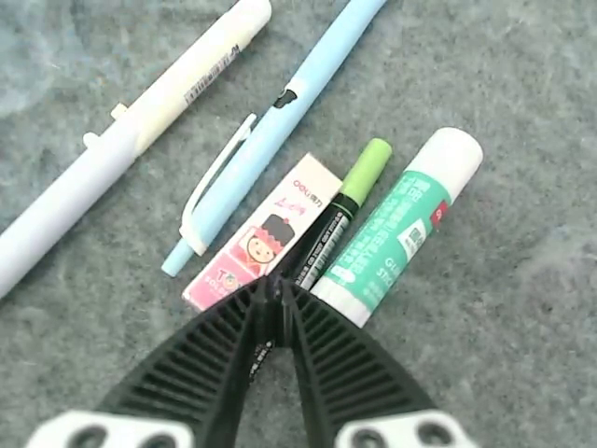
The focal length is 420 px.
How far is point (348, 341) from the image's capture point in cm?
9.9

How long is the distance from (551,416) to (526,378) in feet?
0.054

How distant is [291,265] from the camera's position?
0.452 feet

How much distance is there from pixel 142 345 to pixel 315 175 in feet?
0.248

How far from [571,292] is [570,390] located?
0.035 meters

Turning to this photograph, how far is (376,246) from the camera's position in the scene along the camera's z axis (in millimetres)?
130

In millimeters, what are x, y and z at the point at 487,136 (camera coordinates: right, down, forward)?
(74, -32, 163)

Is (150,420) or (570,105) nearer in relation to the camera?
(150,420)

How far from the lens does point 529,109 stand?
16.8 cm

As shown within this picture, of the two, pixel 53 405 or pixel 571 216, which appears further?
pixel 571 216

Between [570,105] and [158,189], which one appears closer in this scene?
[158,189]

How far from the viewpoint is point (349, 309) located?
0.125 metres

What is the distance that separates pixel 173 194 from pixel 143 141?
0.019 meters

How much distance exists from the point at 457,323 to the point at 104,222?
123 mm

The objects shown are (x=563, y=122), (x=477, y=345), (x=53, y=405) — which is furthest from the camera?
(x=563, y=122)

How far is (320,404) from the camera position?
82 mm

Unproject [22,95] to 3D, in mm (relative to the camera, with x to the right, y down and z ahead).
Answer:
(-88, -40, 138)

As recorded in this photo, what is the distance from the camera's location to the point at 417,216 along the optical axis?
5.29 inches

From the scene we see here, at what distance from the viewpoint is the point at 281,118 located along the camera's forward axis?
0.140 m

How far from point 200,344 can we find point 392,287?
7.3 centimetres

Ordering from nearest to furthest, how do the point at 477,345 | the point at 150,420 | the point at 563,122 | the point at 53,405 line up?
the point at 150,420
the point at 53,405
the point at 477,345
the point at 563,122

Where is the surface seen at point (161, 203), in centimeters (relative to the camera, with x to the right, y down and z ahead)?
(-4.4, -0.5, 13.9)

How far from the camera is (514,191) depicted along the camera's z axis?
0.161 meters
